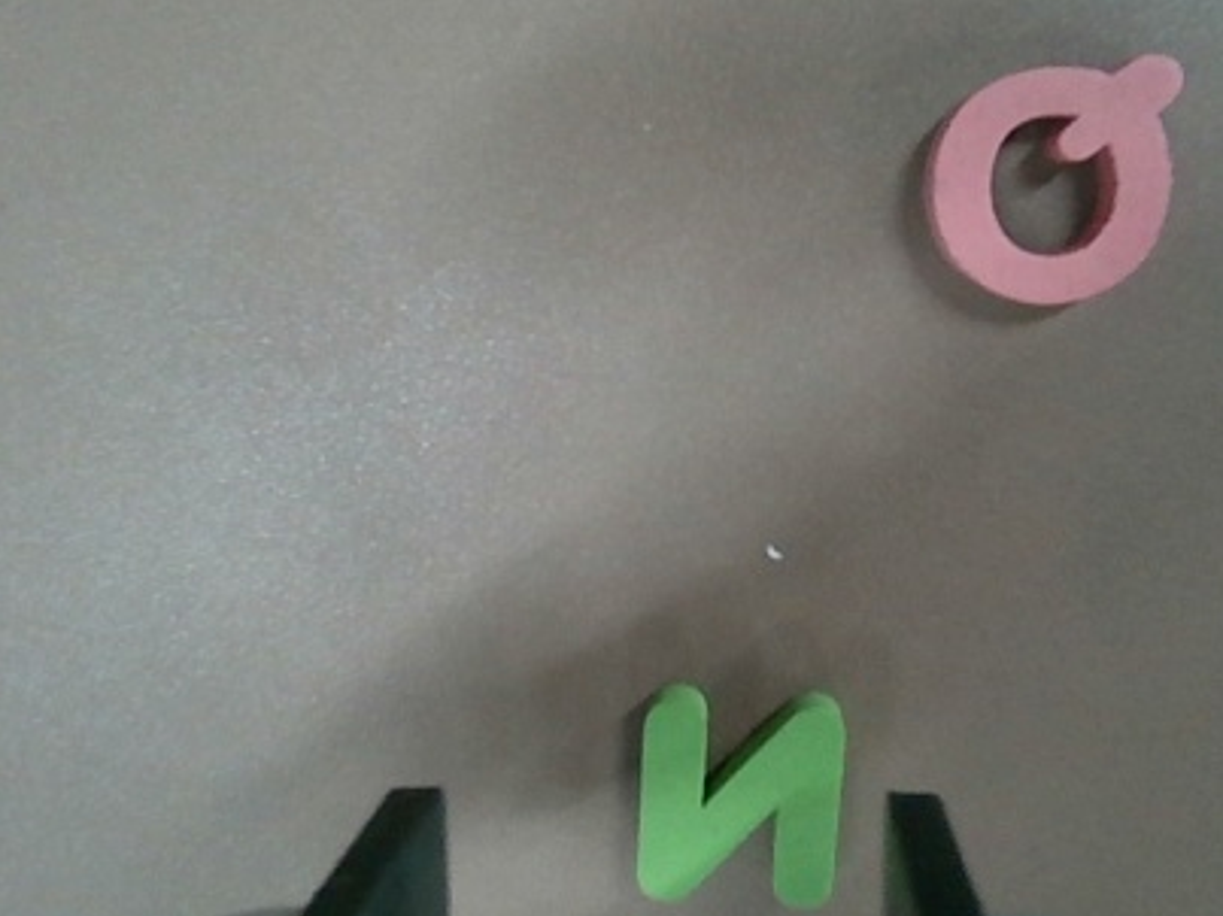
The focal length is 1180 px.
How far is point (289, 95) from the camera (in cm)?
16.5
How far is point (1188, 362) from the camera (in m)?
0.173
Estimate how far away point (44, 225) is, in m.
0.168
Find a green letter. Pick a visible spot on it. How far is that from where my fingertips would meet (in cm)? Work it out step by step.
Where the fingertips would meet: at (661, 888), depth ≈ 16.4 cm
Green letter: at (781, 777), depth ≈ 17.5 cm
Forward = object depth - fingertip depth = 17.5 - 16.4 = 1.1 cm
Right of the fingertips ≈ 1.7 cm
Down from the fingertips ≈ -1.3 cm
Distance = √(forward² + right² + down²) = √(1.1² + 1.7² + (-1.3)²) = 2.4 cm
